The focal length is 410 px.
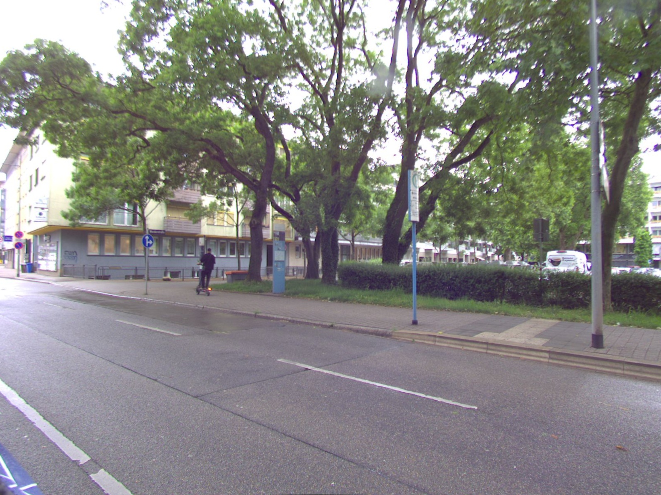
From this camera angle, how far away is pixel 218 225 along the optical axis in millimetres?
42108

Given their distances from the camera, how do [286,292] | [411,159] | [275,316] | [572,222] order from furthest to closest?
[572,222]
[411,159]
[286,292]
[275,316]

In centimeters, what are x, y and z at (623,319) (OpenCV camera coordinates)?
(662, 158, 948)

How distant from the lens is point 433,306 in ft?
39.2

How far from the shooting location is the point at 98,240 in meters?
33.8

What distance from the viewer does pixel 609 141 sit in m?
21.8

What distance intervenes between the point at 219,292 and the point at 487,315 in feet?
38.7

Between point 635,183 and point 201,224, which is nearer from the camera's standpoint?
point 201,224

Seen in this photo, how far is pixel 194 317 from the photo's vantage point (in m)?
11.2

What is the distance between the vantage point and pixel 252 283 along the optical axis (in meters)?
18.9

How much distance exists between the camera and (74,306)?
1338 cm

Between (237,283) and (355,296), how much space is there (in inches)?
309

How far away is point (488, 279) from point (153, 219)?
102 ft

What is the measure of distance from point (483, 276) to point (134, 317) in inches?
424

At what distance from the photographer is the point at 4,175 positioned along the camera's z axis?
66.6 m

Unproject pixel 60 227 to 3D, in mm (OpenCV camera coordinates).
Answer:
(-20439, -1445, 30712)

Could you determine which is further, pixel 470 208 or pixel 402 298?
pixel 470 208

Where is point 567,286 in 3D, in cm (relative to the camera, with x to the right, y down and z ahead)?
(708, 113, 1246)

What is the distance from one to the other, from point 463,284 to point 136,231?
2985 centimetres

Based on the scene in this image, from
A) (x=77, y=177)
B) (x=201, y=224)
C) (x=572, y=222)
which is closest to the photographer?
(x=77, y=177)

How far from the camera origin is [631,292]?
1136cm

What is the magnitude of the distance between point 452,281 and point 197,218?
24.7 meters

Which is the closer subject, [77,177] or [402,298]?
[402,298]
